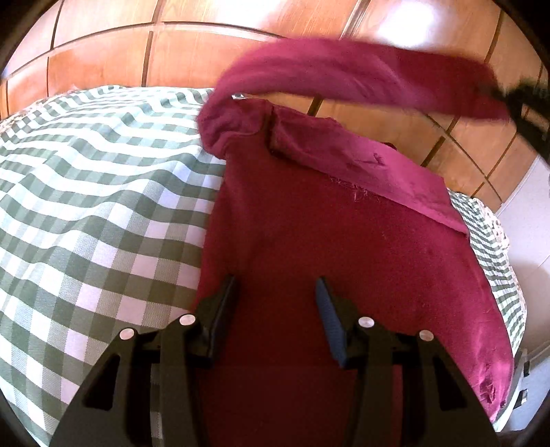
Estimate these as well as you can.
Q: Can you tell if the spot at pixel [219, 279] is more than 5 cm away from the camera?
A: yes
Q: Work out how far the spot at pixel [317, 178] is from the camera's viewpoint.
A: It's roughly 20 cm from the lens.
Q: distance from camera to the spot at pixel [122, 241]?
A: The spot at pixel [122, 241] sits about 11 cm away.
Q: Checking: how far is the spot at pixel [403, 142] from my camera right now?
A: 46 cm, roughly.
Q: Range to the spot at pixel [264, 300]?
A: Approximately 11 cm.
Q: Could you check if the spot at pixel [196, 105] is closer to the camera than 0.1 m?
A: no
